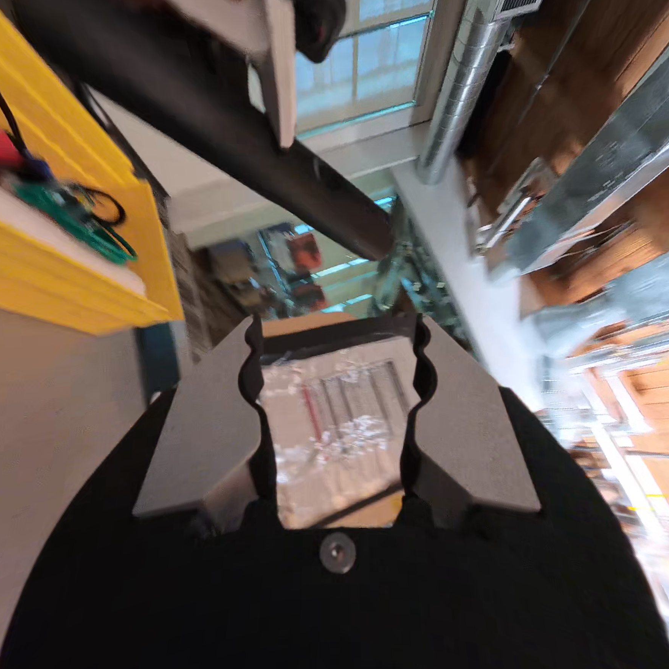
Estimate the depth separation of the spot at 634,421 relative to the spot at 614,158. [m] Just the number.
0.67
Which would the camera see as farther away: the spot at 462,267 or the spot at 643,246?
spot at 462,267
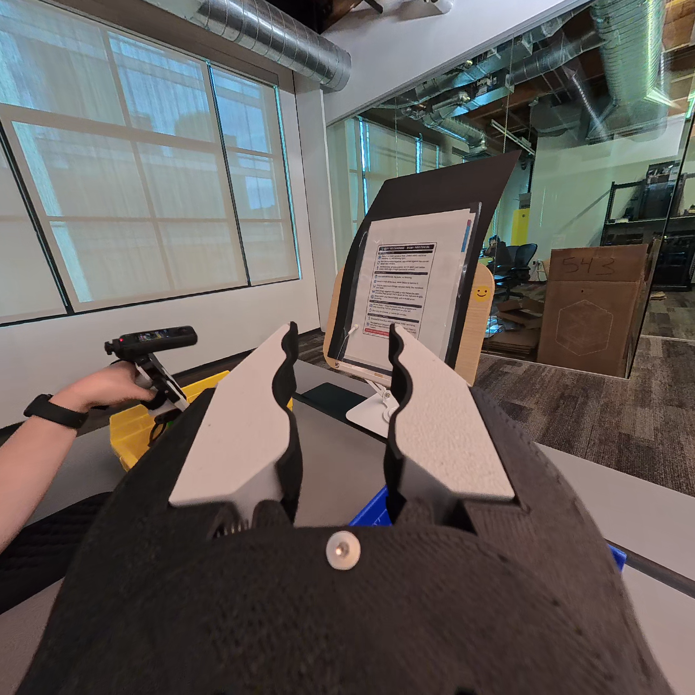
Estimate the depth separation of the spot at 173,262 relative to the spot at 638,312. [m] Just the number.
0.70
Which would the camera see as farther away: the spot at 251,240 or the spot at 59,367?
spot at 251,240
